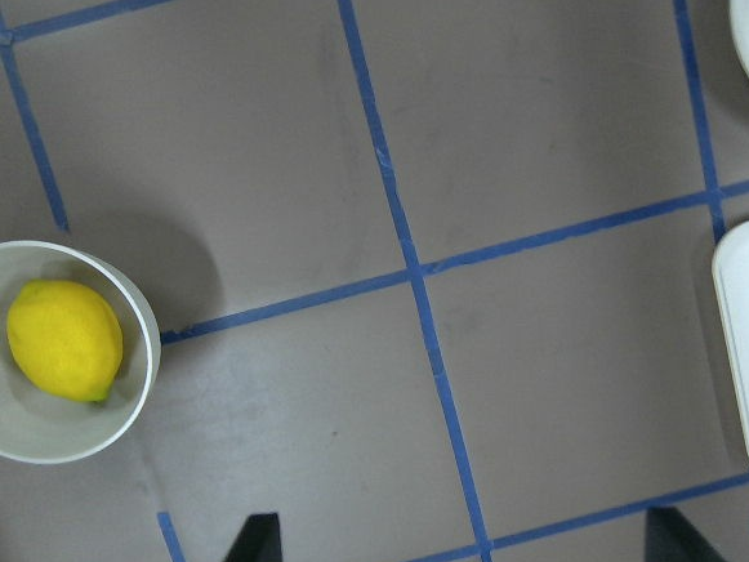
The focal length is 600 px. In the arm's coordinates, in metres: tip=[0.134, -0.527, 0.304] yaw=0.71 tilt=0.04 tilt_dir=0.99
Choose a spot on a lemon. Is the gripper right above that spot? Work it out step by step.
Lemon: at (65, 333)
Going straight down, the gripper lands at: (418, 346)
Gap right in the picture ≈ -0.248 m
Gap up in the picture ≈ 0.023 m
Picture right, in the arm's axes = (cos(yaw), sin(yaw)) = (cos(0.71), sin(0.71)) = (0.758, 0.652)
Picture up, in the arm's axes = (-sin(yaw), cos(yaw)) = (-0.652, 0.758)
Move = gap right × picture right + gap up × picture up = -0.248 × (0.758, 0.652) + 0.023 × (-0.652, 0.758) = (-0.203, -0.144) m
New position = tip + move = (0.134, -0.527) + (-0.203, -0.144) = (-0.069, -0.671) m
Length of the move = √((-0.203)² + (-0.144)²) = 0.249 m
Lined up (within 0.02 m)? 0.249 ≥ 0.02, so no
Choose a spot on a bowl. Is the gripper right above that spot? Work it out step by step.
Bowl: at (47, 429)
Going straight down, the gripper lands at: (418, 346)
Gap right in the picture ≈ -0.278 m
Gap up in the picture ≈ -0.051 m
Picture right, in the arm's axes = (cos(yaw), sin(yaw)) = (cos(0.71), sin(0.71)) = (0.758, 0.652)
Picture up, in the arm's axes = (-sin(yaw), cos(yaw)) = (-0.652, 0.758)
Move = gap right × picture right + gap up × picture up = -0.278 × (0.758, 0.652) + (-0.051) × (-0.652, 0.758) = (-0.177, -0.220) m
New position = tip + move = (0.134, -0.527) + (-0.177, -0.220) = (-0.043, -0.747) m
Length of the move = √((-0.177)² + (-0.220)²) = 0.282 m
Lined up (within 0.02 m)? 0.282 ≥ 0.02, so no
